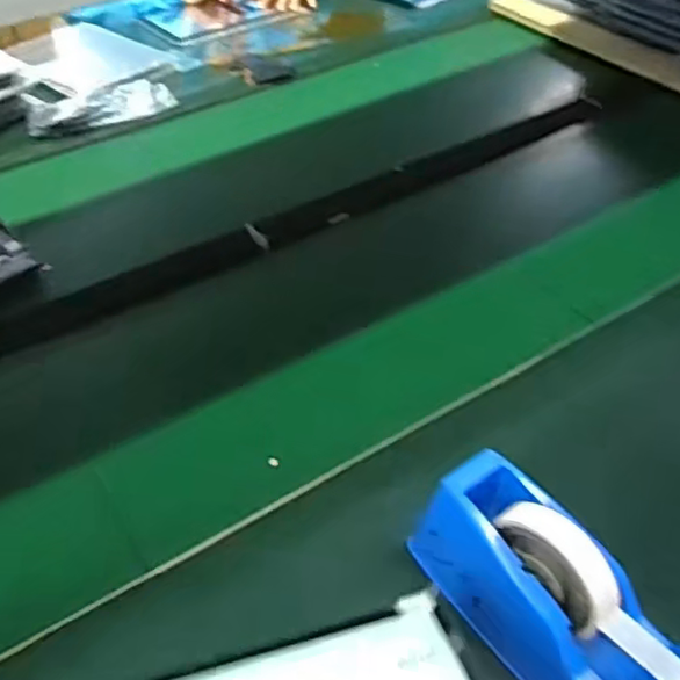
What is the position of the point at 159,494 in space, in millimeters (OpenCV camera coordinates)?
(-164, 139, 652)

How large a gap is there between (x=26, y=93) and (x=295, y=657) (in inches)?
38.41

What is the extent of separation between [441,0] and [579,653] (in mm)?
1278

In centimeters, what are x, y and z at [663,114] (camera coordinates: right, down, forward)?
(48.0, -33.8, 116.0)

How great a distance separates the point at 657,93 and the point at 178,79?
0.749 m

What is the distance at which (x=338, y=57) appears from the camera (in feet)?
4.059

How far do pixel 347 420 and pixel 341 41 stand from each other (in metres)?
0.841

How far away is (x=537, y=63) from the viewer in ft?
4.116

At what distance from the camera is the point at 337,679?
1.419 feet

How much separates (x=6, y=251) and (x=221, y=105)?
0.441 m

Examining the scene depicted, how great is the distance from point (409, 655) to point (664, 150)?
897mm

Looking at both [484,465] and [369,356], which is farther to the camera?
[369,356]

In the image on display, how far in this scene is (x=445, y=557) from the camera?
535 mm

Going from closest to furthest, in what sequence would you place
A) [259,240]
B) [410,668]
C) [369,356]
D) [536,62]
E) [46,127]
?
[410,668] → [369,356] → [259,240] → [46,127] → [536,62]

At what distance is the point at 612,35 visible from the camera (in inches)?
49.73

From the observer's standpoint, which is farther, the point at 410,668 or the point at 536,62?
the point at 536,62

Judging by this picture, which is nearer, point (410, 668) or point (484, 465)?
point (410, 668)

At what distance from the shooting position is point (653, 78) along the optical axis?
3.992 ft

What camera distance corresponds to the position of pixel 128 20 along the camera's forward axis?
1389 mm

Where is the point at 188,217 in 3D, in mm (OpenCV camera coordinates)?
(-200, -159, 957)

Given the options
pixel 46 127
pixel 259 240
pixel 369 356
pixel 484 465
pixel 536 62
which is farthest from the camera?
pixel 536 62

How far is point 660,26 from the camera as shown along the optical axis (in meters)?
1.192

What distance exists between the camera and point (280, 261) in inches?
36.11
